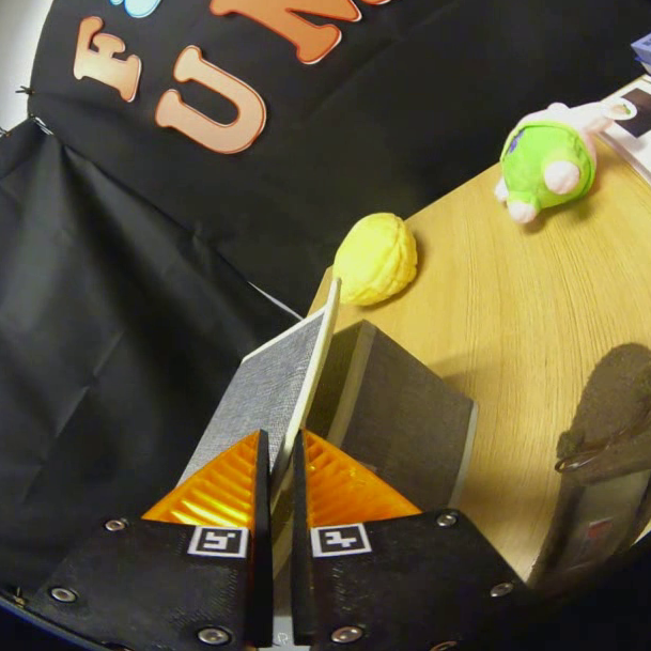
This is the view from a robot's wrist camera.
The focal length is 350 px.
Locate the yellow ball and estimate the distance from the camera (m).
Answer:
column 375, row 258, 0.516 m
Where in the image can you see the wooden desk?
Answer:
column 551, row 294
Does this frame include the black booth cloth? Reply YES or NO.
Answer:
YES
